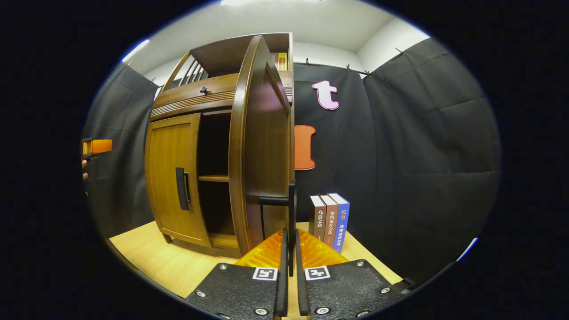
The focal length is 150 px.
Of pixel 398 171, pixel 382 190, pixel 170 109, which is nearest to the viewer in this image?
pixel 170 109

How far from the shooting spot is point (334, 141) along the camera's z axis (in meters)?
0.913

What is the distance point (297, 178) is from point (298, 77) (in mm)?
874

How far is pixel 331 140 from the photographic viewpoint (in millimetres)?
914

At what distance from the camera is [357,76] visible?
0.904m

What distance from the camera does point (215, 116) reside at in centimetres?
40.2

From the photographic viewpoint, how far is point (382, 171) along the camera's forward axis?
2.749 feet

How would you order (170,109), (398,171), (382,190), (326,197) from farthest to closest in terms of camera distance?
(382,190) > (398,171) > (326,197) > (170,109)

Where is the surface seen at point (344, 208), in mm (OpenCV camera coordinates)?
(197, 172, 427)

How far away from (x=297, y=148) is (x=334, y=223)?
0.610 meters

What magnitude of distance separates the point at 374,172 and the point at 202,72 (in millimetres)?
1457

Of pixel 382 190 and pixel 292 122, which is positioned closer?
pixel 292 122

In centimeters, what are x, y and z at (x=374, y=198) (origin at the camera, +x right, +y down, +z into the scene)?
(65.7, 30.1, 87.8)

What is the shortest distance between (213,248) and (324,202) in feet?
1.820

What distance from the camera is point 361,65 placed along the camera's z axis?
1.037m

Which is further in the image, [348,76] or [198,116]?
[348,76]

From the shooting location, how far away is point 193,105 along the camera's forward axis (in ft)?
1.167

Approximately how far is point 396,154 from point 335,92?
0.668 meters

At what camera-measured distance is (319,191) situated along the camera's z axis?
92.9cm

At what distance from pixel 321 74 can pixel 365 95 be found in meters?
0.401

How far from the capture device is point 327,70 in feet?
3.007

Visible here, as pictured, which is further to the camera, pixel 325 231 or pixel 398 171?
pixel 398 171

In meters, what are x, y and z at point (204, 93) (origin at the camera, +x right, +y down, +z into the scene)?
(-0.269, -0.260, 0.359)
